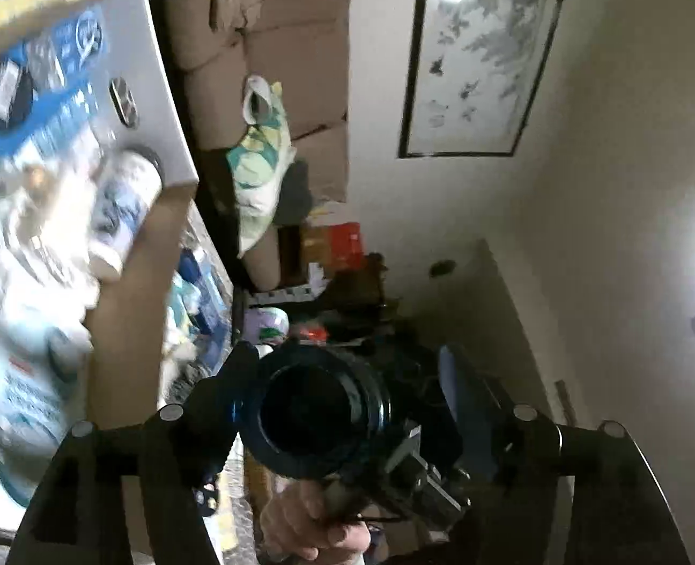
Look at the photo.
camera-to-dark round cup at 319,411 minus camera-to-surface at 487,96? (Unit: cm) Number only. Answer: -166.2
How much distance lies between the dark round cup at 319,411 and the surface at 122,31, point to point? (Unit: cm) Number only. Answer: 32.0
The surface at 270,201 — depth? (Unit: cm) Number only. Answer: 117.3
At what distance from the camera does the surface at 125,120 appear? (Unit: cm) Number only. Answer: 24.2
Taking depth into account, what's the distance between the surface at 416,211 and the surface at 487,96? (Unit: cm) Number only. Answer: 112.8
